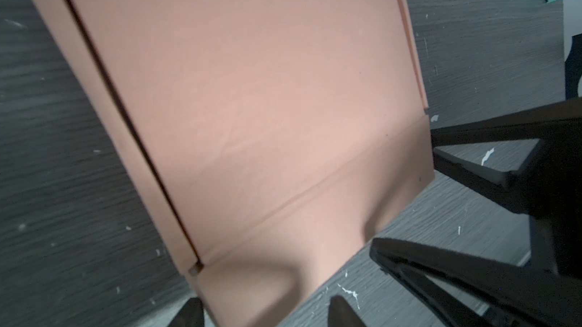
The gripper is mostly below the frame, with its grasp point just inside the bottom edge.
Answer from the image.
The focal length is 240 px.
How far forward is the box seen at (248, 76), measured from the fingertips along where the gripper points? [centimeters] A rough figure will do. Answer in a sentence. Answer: Along where the gripper points, the separation between its tips and the box seen at (248, 76) is 3 centimeters.
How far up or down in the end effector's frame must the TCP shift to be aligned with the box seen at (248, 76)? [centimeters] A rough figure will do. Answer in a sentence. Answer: For the arm to point straight at the box seen at (248, 76), its up/down shift in the end effector's frame is 8 centimeters up.
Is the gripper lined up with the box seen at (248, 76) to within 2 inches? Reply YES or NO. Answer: NO
